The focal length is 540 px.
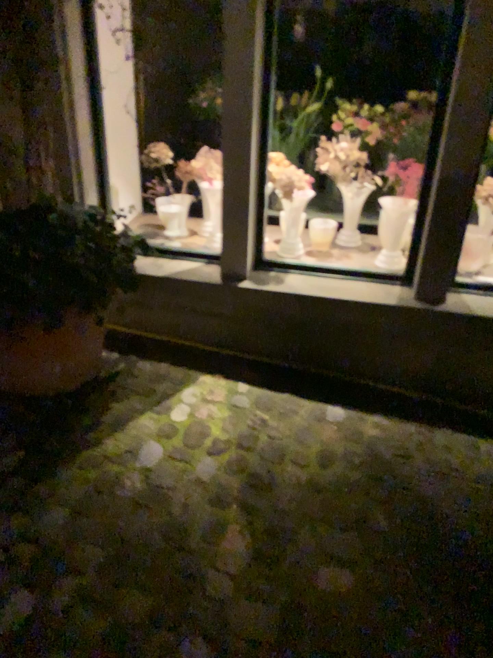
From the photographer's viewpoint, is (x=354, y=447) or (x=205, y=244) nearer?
(x=354, y=447)

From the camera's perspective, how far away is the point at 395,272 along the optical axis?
2.38m

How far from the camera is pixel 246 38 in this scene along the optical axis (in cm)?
206

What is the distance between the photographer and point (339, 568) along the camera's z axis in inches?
60.2

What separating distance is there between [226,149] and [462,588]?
1705mm

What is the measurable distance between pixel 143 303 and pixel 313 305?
2.57ft

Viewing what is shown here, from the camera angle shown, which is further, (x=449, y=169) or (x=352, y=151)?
(x=352, y=151)

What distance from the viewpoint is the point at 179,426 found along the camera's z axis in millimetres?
1995

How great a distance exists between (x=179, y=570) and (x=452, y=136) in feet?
5.59

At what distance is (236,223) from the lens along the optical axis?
7.40 feet

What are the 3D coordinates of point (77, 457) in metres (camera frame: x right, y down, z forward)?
(-0.57, 0.46, 1.82)

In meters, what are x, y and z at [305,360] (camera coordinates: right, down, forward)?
(0.27, 0.17, 2.40)

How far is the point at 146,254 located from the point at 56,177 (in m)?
0.55

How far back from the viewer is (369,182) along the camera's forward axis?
2.65 m

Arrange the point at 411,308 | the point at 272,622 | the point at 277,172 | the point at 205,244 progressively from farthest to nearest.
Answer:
1. the point at 205,244
2. the point at 277,172
3. the point at 411,308
4. the point at 272,622

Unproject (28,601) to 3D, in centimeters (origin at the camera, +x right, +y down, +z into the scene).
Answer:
(-55, 70, 135)

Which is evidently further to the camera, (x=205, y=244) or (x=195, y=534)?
(x=205, y=244)

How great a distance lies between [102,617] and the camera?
53.7 inches

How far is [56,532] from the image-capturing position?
1540 millimetres

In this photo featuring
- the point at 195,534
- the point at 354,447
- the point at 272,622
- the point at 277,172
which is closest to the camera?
the point at 272,622

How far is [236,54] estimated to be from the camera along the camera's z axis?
2.03 meters

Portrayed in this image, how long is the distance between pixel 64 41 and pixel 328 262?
1.40 m

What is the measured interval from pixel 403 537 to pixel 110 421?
1081mm
